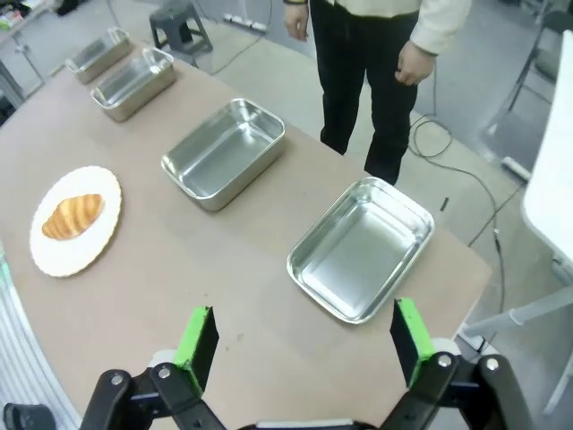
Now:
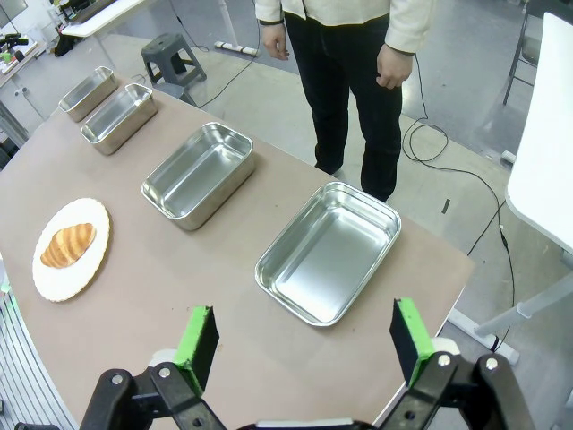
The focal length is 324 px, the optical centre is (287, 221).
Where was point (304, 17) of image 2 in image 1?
[333, 2]
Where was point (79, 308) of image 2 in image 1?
[82, 286]
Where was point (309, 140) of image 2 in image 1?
[316, 123]
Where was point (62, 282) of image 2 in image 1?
[64, 256]
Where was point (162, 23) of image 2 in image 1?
out of view
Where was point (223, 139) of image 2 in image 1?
[249, 117]
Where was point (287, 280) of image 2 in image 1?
[314, 272]
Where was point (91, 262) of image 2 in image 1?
[99, 237]
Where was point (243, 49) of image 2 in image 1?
[252, 25]
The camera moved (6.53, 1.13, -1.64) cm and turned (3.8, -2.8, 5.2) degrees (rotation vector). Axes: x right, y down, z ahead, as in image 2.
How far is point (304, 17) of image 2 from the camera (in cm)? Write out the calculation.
In image 1: (333, 2)
Lens distortion: too large to triangulate
Depth by eye: about 74.1 cm
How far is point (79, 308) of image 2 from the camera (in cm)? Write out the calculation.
In image 1: (82, 286)
Lens distortion: too large to triangulate
Depth by eye: about 47.5 cm
